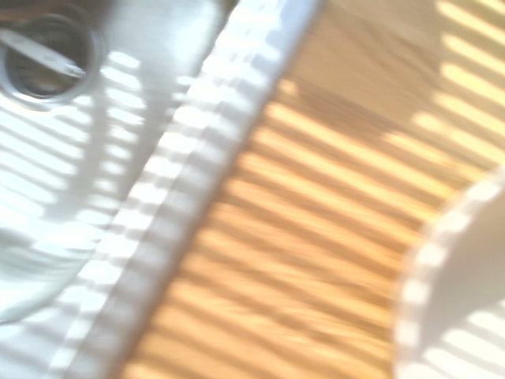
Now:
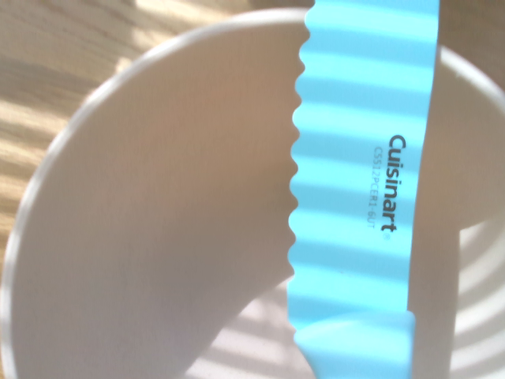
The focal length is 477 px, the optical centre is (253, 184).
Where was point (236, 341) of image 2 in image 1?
[472, 344]
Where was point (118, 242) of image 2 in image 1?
hidden
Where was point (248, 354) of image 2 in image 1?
[480, 355]
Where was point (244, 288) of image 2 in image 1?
[484, 305]
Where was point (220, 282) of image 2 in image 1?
[469, 297]
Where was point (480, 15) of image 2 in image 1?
out of view
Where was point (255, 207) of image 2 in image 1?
out of view
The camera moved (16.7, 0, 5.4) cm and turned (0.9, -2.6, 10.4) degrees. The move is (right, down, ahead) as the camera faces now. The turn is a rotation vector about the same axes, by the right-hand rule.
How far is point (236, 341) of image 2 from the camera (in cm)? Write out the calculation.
Same point in image 1: (472, 344)
Lens distortion: small
Without the rotation = (472, 344) rotated by (-0.9, 2.6, -10.4) degrees = (527, 311)
Parallax in x = 527 - 236 = 291 px
Pixels from centre = 527 - 253 = 274 px
Depth = (focal length * move right - pixels from centre * move ahead) / parallax = (477 * 16.7 - 274 * 5.4) / 291 = (7965.9 - 1479.6) / 291 = 6486.3 / 291 = 22.3 cm
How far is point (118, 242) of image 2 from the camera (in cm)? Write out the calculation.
Same point in image 1: hidden, so can't triangulate
Estimated depth: about 19.7 cm
